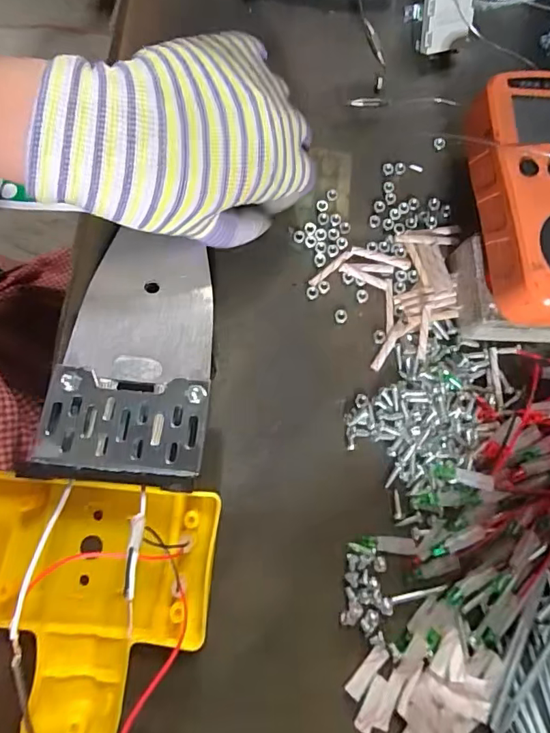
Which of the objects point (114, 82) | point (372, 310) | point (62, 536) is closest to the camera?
point (114, 82)

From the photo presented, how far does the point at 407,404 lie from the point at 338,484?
0.180 feet

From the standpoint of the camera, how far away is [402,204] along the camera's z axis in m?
0.280

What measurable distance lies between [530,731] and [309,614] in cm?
10.9

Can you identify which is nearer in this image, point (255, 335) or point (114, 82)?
point (114, 82)

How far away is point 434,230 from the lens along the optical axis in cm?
28.0

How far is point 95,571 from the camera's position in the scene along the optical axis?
0.250 m

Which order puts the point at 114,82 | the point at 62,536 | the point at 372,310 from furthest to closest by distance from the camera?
the point at 372,310 > the point at 62,536 > the point at 114,82

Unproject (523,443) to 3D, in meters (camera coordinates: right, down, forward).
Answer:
(0.125, 0.031, 0.262)

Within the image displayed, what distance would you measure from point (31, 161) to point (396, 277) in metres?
0.196

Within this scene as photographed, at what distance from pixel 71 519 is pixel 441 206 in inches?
10.39

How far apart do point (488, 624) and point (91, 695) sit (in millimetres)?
180

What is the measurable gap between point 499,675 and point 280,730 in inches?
4.04

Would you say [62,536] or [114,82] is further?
[62,536]

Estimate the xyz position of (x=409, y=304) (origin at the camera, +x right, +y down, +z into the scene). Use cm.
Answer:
(7.5, -4.2, 27.2)

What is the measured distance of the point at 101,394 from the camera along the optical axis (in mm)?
236

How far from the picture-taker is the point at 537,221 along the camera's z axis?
216 mm

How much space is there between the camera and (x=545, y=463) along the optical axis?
0.851 feet

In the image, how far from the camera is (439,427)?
0.264 meters

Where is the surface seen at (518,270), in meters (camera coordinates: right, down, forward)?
(0.109, -0.049, 0.217)

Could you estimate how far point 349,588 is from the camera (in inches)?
10.24

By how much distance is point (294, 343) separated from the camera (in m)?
0.270
